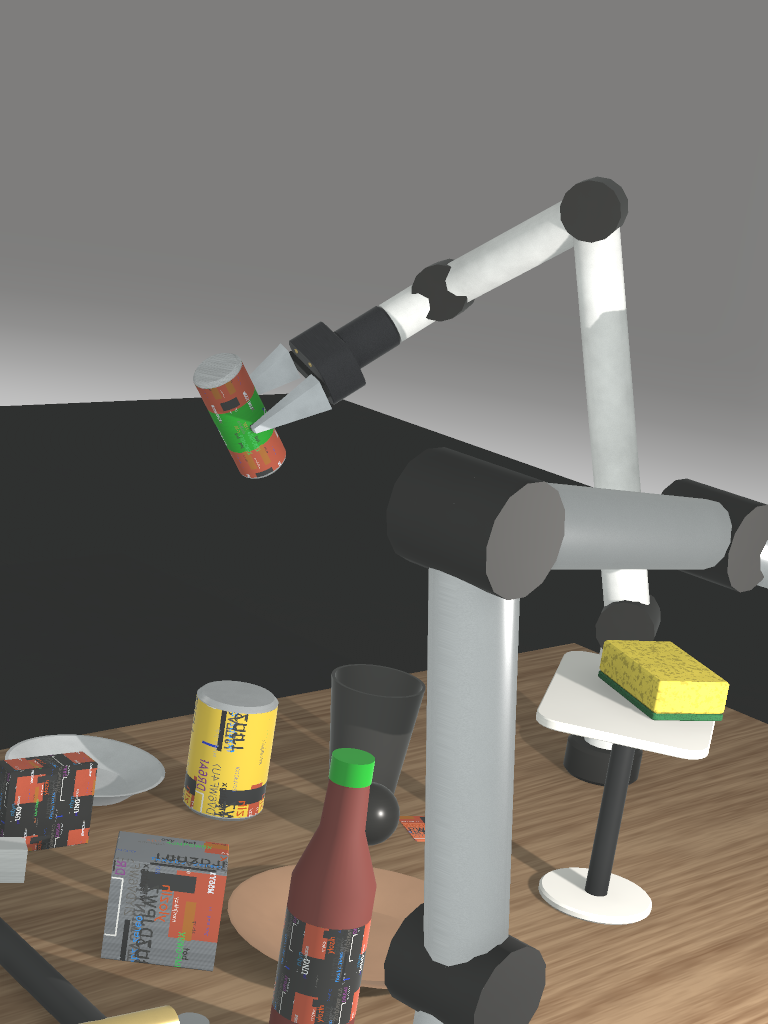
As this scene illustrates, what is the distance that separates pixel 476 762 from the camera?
117.2cm

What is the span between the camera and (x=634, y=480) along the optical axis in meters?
2.049

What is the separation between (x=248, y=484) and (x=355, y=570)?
2.845 feet

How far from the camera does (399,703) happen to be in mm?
1924

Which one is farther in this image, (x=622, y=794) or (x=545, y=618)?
(x=545, y=618)

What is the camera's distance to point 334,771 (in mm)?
1422

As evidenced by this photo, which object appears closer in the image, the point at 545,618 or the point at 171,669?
the point at 171,669

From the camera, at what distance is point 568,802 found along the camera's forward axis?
2.041 meters

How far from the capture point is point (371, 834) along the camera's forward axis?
1.839 meters

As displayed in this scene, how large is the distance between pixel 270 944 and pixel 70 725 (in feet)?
8.935

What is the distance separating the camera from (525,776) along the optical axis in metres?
2.092

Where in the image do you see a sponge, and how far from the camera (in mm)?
(663,680), 1725 mm

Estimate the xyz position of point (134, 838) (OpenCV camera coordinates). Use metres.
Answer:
(-0.192, 0.252, 1.603)

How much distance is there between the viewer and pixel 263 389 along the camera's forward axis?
2170mm

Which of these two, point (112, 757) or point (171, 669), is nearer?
point (112, 757)

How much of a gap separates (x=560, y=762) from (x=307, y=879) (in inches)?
29.64

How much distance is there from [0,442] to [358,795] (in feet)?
17.237

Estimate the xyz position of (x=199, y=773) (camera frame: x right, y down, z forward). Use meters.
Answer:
(-0.165, 0.234, 1.862)
